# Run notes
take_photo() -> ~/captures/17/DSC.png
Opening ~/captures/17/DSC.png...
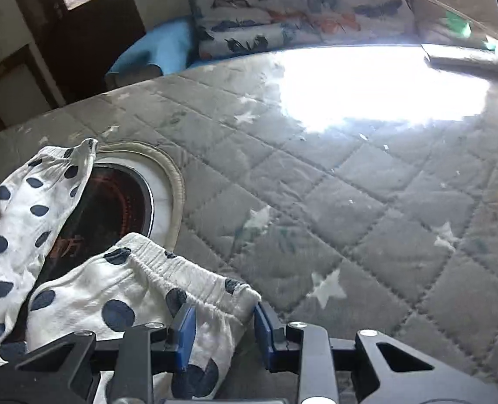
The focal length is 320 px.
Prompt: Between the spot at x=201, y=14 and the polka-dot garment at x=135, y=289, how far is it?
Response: About 174.6 centimetres.

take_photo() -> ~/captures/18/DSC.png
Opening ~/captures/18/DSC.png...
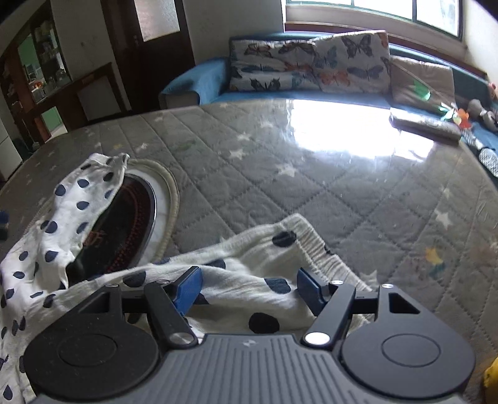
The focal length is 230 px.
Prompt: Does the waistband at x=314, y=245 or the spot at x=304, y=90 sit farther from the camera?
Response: The spot at x=304, y=90, by depth.

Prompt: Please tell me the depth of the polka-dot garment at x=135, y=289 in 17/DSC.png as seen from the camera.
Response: Estimated at 16.2 centimetres.

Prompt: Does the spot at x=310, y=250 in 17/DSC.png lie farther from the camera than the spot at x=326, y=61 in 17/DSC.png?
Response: nope

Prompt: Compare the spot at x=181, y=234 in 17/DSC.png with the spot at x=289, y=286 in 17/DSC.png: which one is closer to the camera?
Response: The spot at x=289, y=286 in 17/DSC.png is nearer.

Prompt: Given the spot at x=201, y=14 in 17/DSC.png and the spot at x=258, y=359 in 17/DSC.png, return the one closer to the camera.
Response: The spot at x=258, y=359 in 17/DSC.png is closest.

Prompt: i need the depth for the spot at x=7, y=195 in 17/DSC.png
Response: It's about 29.2 centimetres away.

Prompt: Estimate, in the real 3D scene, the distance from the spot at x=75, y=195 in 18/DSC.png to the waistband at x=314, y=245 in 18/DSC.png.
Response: Roughly 33.2 centimetres.

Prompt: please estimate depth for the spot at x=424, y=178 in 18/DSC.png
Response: I'd estimate 23.9 centimetres.

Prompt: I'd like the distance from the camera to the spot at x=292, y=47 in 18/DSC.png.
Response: The spot at x=292, y=47 in 18/DSC.png sits about 126.8 centimetres away.

